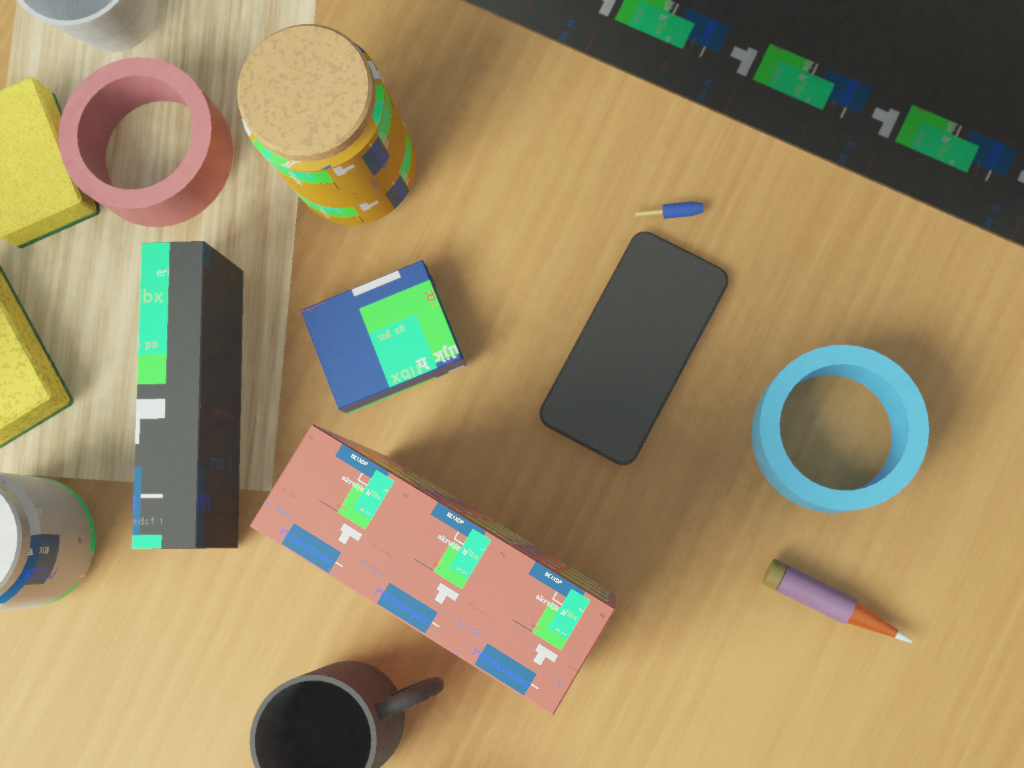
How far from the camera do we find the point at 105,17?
821 millimetres

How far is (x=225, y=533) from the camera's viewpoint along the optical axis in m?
0.813

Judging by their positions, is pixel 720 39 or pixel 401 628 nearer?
pixel 401 628

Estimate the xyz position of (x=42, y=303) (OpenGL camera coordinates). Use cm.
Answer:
(-31.6, 5.4, -87.3)

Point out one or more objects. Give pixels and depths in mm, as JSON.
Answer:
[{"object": "mug", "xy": [335, 718], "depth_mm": 818}, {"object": "box", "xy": [383, 337], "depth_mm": 821}]

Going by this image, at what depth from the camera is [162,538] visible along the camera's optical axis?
0.758 m

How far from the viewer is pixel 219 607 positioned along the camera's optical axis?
2.746ft

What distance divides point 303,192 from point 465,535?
0.904 feet

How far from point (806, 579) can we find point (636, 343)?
0.181m

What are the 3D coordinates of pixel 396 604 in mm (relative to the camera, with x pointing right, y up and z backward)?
(-55, -106, -623)

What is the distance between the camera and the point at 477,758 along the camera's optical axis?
0.812 m

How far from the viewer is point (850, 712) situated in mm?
798

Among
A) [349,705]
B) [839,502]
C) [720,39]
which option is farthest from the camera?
[720,39]

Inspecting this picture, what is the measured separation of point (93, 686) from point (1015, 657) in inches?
22.88

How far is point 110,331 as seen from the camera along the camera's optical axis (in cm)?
86.6

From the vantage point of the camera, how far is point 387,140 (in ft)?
2.509

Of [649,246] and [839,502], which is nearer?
[839,502]

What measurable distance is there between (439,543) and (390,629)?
8.71 inches
